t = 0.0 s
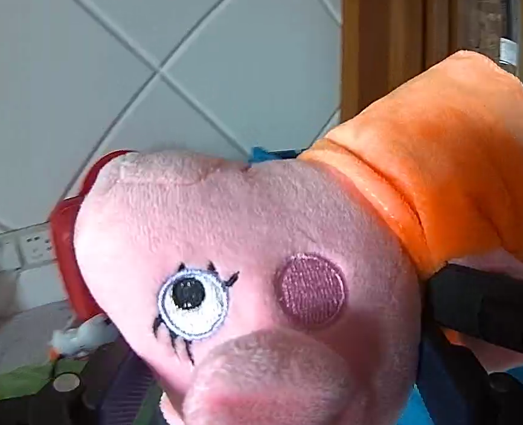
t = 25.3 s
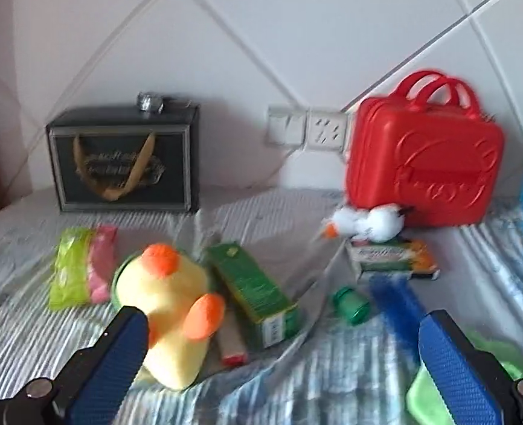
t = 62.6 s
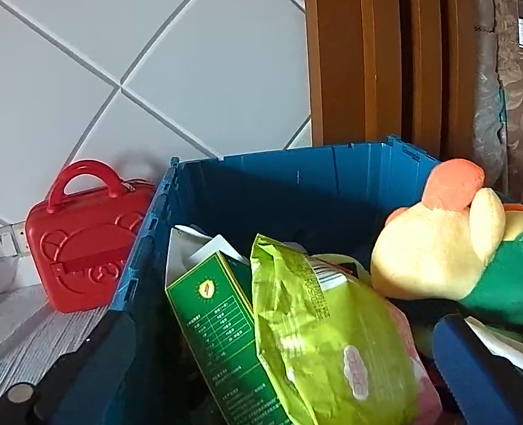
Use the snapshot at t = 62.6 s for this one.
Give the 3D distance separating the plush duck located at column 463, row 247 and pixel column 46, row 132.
My estimate is 80.3 centimeters.
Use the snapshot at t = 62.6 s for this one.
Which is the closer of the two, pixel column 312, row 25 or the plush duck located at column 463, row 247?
That's the plush duck located at column 463, row 247.
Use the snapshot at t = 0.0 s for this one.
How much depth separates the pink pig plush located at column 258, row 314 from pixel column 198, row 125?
67.3 centimeters more distance.
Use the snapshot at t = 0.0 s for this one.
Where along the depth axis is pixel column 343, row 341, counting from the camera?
Looks like 7.6 centimeters.
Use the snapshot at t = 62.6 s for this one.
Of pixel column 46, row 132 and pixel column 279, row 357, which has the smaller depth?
Pixel column 279, row 357 is nearer the lens.
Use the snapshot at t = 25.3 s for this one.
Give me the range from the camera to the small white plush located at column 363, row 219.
Its depth is about 58.3 centimeters.
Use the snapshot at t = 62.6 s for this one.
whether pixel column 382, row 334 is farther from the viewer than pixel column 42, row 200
No
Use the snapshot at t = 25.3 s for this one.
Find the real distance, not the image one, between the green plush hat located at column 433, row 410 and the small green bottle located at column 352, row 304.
~17.3 centimeters
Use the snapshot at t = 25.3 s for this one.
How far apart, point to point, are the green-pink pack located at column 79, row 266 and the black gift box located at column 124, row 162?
My estimate is 21.5 centimeters.
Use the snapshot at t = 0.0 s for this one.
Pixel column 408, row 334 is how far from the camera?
That's 8.0 centimeters.
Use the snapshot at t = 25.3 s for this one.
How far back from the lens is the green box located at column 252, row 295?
Roughly 42.6 centimeters.
